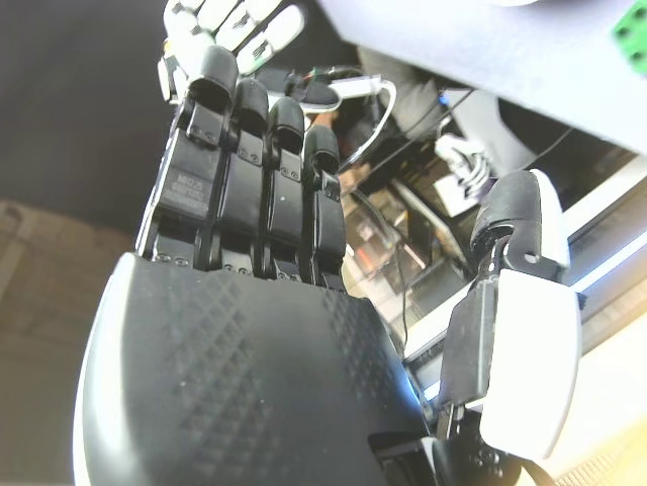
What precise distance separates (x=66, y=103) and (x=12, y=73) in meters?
0.112

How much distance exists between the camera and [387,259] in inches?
90.30

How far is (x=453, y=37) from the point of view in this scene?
400 millimetres

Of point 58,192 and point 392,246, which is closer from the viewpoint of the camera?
point 58,192

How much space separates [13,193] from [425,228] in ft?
5.822

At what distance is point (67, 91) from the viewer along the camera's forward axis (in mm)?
772

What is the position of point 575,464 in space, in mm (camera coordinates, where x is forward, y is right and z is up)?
(452, 338, -273)

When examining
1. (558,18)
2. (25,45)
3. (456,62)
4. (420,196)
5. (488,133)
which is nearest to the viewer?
(558,18)

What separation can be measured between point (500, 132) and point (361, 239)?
1653mm

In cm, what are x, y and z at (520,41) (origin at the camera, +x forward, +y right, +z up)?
(32.1, 18.4, 22.2)

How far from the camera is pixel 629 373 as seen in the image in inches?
16.15

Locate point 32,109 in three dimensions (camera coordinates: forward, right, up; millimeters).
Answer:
(760, -707, 372)

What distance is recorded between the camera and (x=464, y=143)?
1.012 metres

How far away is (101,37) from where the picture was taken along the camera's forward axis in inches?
28.73

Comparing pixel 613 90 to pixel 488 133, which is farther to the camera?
pixel 488 133

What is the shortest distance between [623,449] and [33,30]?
1.265m

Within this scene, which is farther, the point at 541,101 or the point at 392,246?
the point at 392,246

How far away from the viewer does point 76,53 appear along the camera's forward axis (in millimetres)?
724

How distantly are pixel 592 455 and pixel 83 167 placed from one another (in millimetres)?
1295

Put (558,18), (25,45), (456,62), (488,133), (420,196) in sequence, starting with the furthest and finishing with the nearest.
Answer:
1. (420,196)
2. (488,133)
3. (25,45)
4. (456,62)
5. (558,18)

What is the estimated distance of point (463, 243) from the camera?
1.779 m

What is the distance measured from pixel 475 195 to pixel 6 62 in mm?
1213

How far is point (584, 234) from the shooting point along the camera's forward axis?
0.491 m
